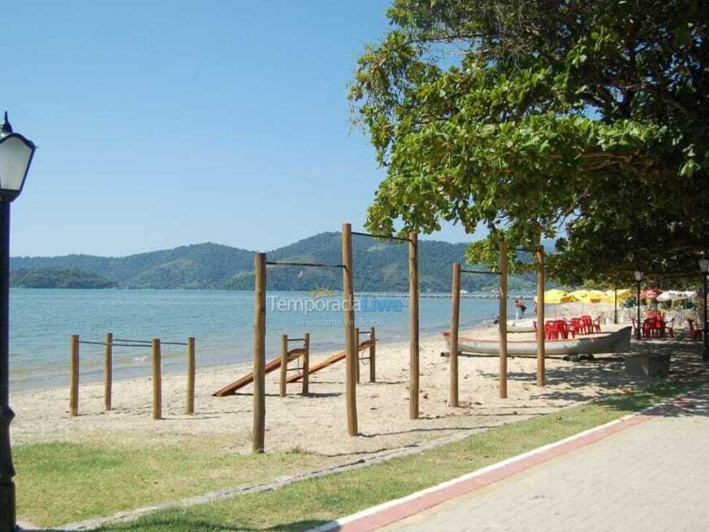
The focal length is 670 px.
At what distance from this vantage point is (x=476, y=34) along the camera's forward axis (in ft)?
43.6

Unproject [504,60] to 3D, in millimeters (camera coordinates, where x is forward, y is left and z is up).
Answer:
(13276, -2948, 4057)

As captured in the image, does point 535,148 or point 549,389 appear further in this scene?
point 549,389

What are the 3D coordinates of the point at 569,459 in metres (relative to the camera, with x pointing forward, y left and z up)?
(6.84, -2.17, -1.97)

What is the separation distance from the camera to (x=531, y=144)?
990cm

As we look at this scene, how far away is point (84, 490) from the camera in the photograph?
6371 mm

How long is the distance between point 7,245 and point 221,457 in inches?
174

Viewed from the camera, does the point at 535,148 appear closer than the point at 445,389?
Yes

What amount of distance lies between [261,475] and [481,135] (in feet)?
20.3

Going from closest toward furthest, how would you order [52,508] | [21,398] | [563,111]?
[52,508] → [563,111] → [21,398]

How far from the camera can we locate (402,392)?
1461cm

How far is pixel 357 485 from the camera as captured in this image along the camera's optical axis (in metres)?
6.04

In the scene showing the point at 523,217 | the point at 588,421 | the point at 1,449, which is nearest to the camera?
the point at 1,449

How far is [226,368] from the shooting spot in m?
23.8

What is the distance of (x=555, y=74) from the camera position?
40.1 feet

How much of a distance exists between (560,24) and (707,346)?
30.9 ft

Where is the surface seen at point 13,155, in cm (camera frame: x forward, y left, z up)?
(461, 237, 77)

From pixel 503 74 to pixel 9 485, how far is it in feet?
36.1

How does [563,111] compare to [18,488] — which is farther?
[563,111]

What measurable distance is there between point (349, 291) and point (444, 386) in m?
7.00

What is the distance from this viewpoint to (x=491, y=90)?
41.3ft

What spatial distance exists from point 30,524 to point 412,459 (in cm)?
378

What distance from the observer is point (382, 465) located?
705 centimetres
